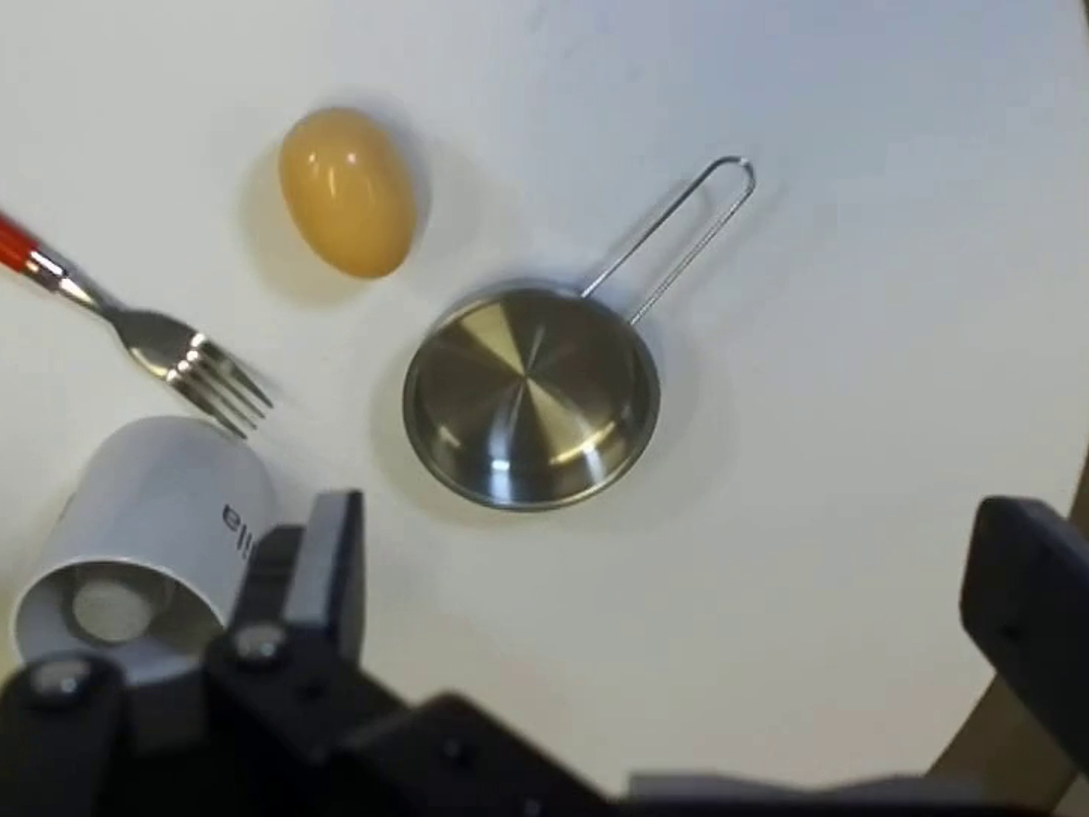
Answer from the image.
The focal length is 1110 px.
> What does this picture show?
A robot gripper's view of a white surface with a fork, an egg-shaped object, a small metal pan-like cup with a wire handle, and a white mug on its side.
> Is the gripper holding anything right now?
Nothing appears to be held
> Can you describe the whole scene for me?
Looking down on a white surface, a shiny metal cup with a long wire handle sits near the middle, with a smooth orange-brown egg to its upper left. A fork with a red handle comes in from the left edge, above a white mug lying on its side with dark lettering. Black gripper parts show along the bottom and at the right.
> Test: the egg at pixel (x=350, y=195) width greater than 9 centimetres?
No
